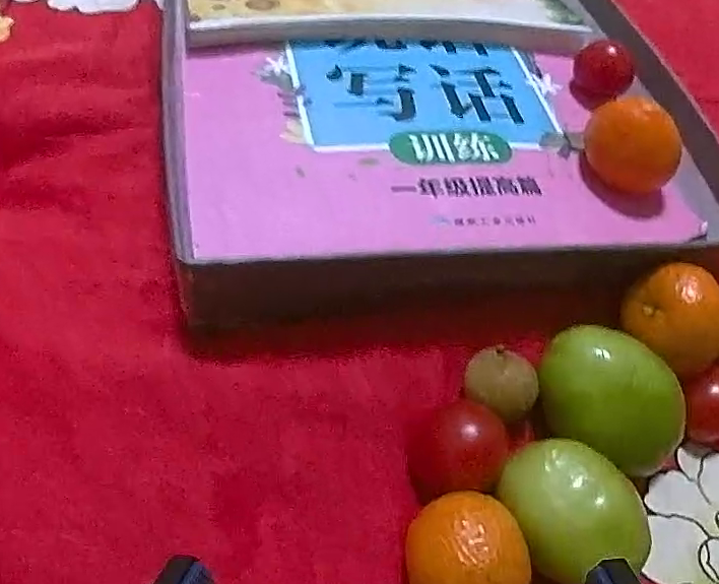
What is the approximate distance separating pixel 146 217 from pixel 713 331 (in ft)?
0.661

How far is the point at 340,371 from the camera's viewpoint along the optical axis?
189mm

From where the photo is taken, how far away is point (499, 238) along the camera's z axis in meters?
0.224

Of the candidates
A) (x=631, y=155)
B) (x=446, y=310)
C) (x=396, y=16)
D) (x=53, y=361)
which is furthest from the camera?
(x=396, y=16)

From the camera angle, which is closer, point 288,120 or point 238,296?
point 238,296

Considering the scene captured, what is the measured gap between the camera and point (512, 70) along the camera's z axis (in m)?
0.288

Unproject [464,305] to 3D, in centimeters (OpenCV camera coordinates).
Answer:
(3.5, 0.4, 20.8)

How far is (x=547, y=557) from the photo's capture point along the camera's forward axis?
155 millimetres

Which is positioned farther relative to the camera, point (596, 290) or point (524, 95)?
point (524, 95)

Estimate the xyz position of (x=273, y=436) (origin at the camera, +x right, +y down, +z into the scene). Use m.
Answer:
(-0.025, 0.041, 0.175)

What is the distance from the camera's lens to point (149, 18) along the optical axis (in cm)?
27.4

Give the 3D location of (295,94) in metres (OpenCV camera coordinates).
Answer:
(-0.027, -0.083, 0.252)

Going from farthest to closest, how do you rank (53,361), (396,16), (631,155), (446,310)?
1. (396,16)
2. (631,155)
3. (446,310)
4. (53,361)

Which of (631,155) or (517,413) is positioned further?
(631,155)

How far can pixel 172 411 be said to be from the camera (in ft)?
0.566

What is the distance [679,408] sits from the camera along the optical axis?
0.180 m

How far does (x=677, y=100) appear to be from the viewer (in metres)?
0.265

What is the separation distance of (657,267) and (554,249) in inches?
1.91

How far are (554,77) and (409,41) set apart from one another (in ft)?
0.243

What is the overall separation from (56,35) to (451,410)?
0.797 feet

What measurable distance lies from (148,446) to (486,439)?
0.096m

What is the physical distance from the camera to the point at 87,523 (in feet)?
0.498

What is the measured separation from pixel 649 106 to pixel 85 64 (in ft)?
0.776
